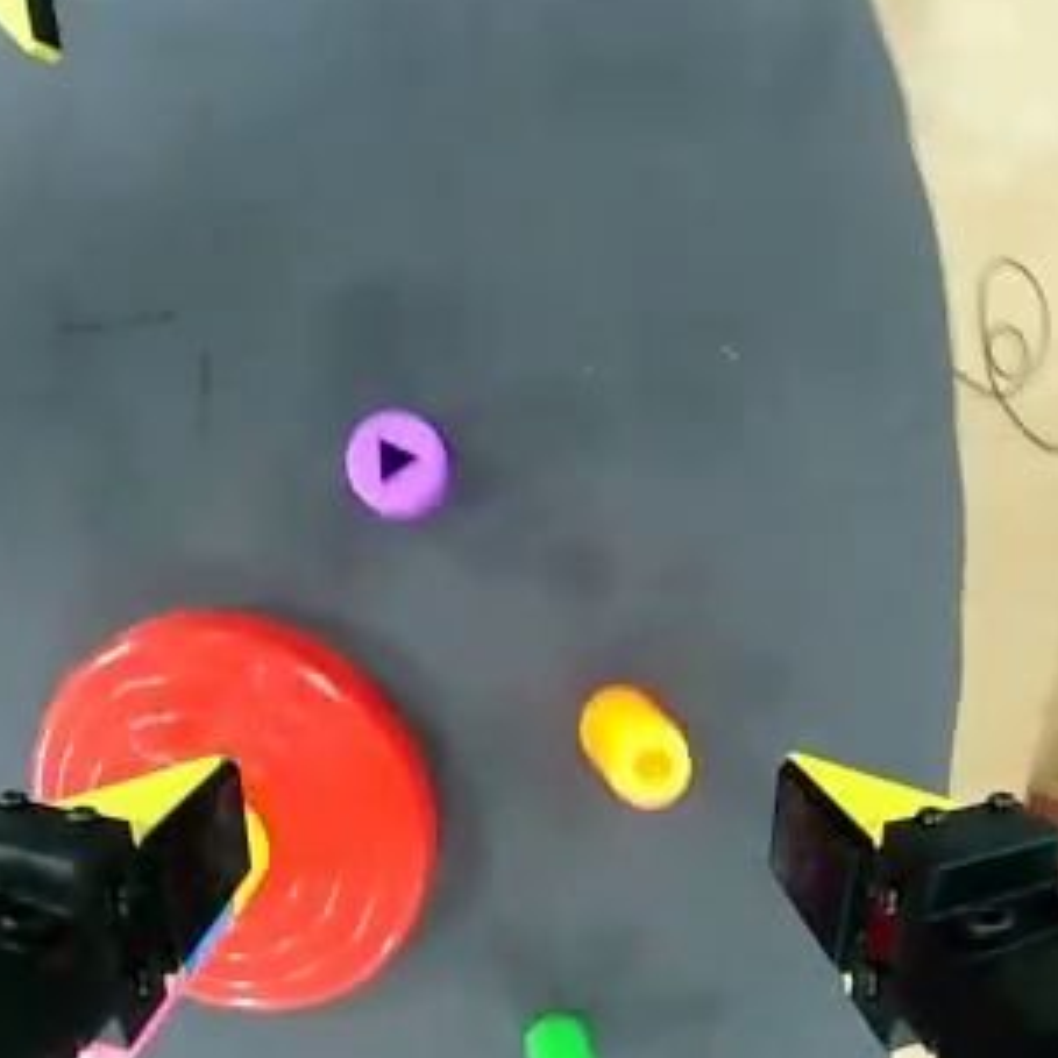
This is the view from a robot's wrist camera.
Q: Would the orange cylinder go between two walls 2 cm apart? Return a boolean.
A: false
